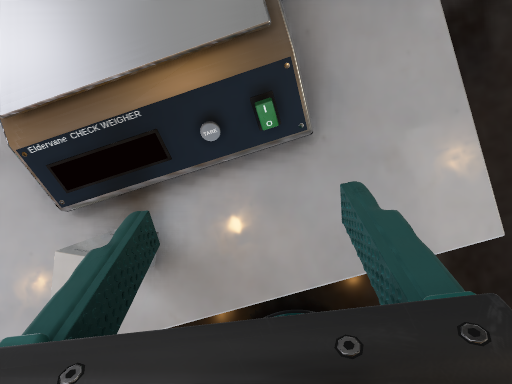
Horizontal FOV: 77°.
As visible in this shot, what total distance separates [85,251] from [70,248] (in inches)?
0.53

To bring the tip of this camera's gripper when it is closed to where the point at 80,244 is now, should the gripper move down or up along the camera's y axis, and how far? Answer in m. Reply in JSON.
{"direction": "down", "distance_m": 0.034}

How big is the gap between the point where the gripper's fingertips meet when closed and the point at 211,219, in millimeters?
204

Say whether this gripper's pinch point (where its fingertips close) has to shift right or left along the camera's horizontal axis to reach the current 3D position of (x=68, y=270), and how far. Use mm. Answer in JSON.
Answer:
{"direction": "left", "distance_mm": 141}

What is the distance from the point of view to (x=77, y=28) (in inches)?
10.64

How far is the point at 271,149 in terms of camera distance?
341 millimetres

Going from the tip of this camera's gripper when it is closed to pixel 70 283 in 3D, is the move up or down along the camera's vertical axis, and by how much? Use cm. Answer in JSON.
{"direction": "down", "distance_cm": 1.9}

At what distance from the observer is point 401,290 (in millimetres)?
83

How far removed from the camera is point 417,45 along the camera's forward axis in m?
0.324

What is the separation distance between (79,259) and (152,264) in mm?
108

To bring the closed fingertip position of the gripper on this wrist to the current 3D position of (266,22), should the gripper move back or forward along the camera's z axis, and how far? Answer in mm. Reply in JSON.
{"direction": "forward", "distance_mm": 108}

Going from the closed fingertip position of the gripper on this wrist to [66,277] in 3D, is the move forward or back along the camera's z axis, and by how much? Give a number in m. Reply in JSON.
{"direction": "forward", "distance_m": 0.097}

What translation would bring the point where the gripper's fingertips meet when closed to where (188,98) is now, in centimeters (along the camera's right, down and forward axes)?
(-5.6, -9.5, 13.7)

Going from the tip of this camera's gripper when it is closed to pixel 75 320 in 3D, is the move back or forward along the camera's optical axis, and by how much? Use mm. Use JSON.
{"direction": "back", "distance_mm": 61}

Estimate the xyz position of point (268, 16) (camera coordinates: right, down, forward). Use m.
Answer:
(0.010, -0.142, 0.260)

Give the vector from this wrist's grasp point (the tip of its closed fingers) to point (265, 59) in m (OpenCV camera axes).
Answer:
(0.013, -0.126, 0.125)

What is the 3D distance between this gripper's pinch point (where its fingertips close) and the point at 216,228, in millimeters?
205

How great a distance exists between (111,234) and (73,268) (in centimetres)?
7.2

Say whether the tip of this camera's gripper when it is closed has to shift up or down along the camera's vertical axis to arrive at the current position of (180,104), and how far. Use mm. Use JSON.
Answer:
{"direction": "up", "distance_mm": 90}

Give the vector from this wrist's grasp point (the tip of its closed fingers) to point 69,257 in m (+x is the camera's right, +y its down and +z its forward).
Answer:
(-0.140, 0.040, 0.096)
